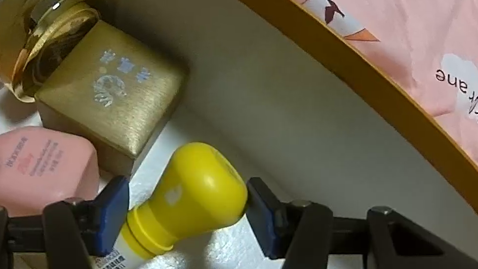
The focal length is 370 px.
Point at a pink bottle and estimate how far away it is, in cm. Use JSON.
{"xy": [22, 170], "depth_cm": 14.5}
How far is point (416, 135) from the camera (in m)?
0.123
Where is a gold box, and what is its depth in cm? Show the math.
Location: (113, 92)
Endpoints: (61, 63), (160, 129)
Size in pixels = sqrt((160 - 61)^2 + (129 - 63)^2) = 119 px
Real size ≈ 5.9 cm
Depth = focal length * real size / size in pixels = 370 * 5.9 / 119 = 18.3 cm
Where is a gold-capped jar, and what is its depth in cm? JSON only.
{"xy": [50, 9], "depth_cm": 16.6}
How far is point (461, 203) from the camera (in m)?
0.124
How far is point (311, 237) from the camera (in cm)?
7.8
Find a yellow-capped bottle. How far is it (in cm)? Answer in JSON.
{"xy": [198, 194], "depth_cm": 12.2}
